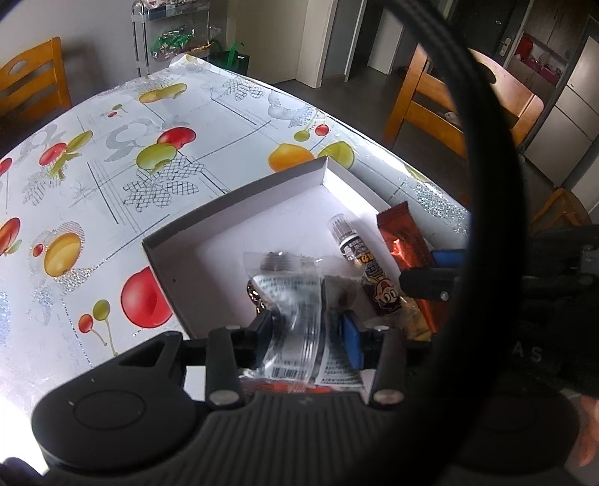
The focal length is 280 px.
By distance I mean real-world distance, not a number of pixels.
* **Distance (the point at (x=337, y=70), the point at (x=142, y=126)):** 237.5 cm.
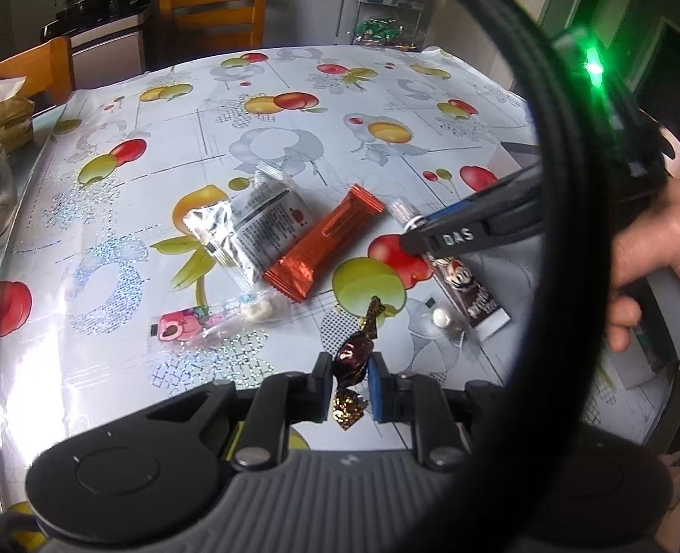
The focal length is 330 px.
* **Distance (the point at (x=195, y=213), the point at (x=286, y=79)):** 33.0 cm.
